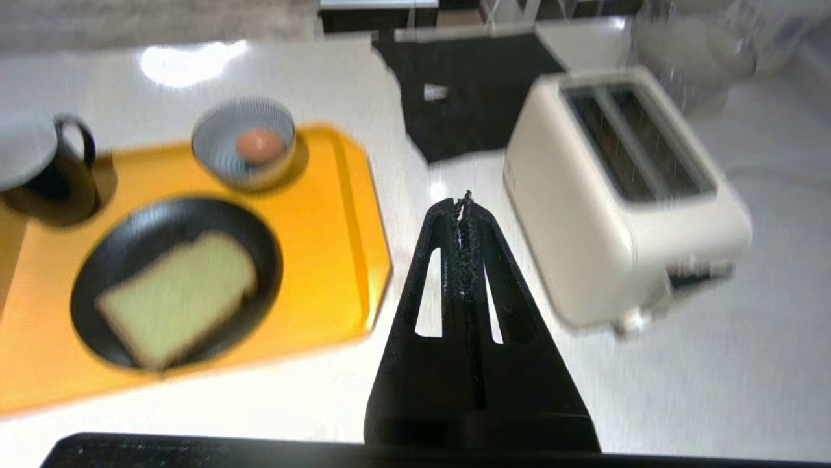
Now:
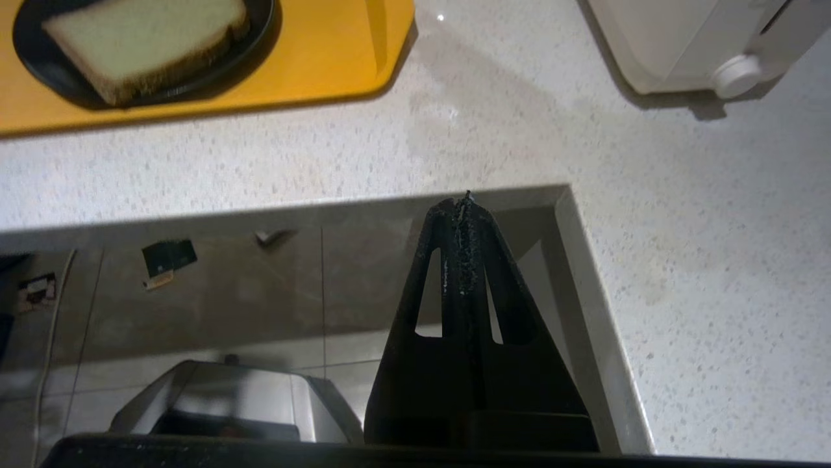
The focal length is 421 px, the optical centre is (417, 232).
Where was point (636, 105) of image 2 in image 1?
[569, 331]
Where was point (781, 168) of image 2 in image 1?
[682, 383]
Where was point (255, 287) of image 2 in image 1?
hidden
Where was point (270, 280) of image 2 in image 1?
hidden
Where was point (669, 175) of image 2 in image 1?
[596, 398]
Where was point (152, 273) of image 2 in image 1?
hidden
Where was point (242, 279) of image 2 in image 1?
hidden
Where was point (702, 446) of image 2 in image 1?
out of view
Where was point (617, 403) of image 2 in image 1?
out of view
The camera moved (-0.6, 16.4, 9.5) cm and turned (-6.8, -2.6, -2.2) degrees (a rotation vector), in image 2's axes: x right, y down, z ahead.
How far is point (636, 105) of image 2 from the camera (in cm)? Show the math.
Match in image 1: (569, 331)
Lens distortion: small
Corrected for the turn = (569, 331) rotated by (6.8, 2.6, 2.2) degrees = (584, 287)
Shift in y = 287 − 105 = 182 px
Pixels from centre = 287 − 232 = 55 px
Depth = (focal length × move down − pixels from centre × move ahead) / shift = (421 × 16.4 − 55 × 9.5) / 182 = (6904.4 − 522.5) / 182 = 6381.9 / 182 = 35.1 cm
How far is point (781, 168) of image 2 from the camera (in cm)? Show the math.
Match in image 1: (682, 383)
Lens distortion: small
Corrected for the turn = (682, 383) rotated by (6.8, 2.6, 2.2) degrees = (694, 342)
Shift in y = 342 − 168 = 174 px
Pixels from centre = 342 − 232 = 110 px
Depth = (focal length × move down − pixels from centre × move ahead) / shift = (421 × 16.4 − 110 × 9.5) / 174 = (6904.4 − 1045) / 174 = 5859.4 / 174 = 33.7 cm
